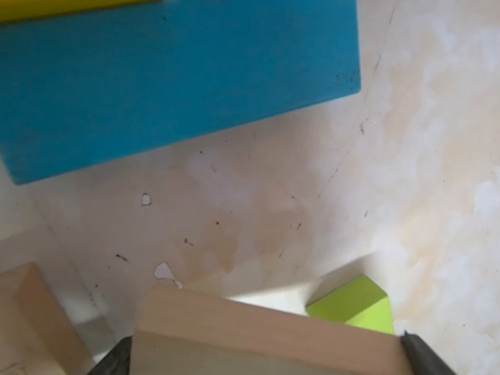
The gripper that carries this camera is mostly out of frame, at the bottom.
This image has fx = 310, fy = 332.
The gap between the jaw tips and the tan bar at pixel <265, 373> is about 2.2 centimetres.
